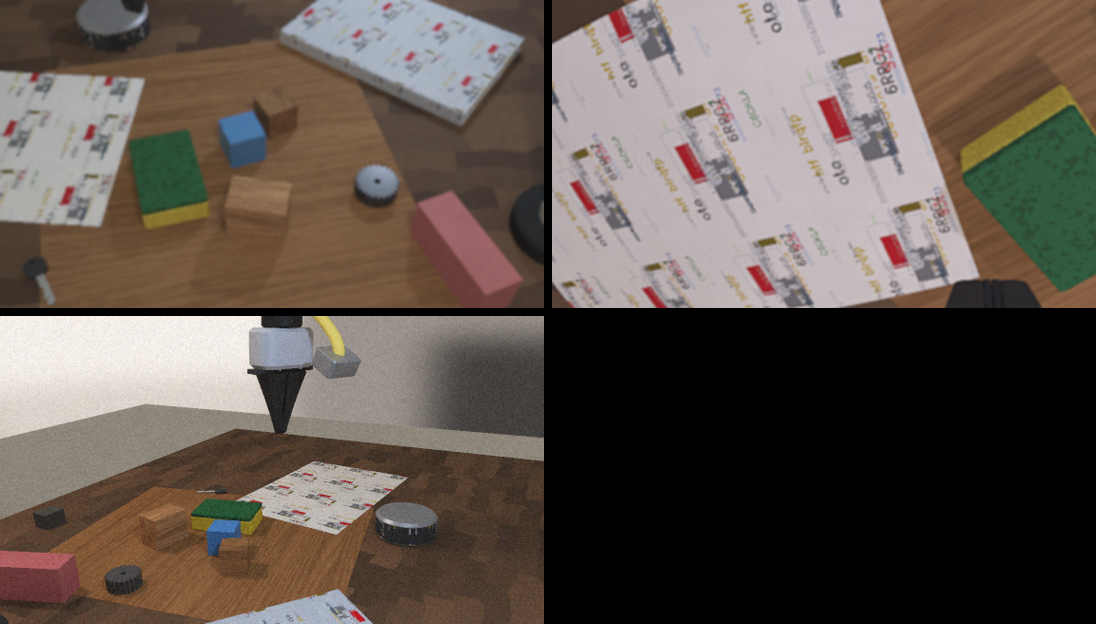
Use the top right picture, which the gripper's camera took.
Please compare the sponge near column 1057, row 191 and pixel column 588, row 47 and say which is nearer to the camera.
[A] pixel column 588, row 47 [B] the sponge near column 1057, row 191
[B] the sponge near column 1057, row 191
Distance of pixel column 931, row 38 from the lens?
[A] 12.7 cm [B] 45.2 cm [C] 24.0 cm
[C] 24.0 cm
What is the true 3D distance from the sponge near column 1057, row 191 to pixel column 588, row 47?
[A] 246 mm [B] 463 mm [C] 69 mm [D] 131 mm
[A] 246 mm
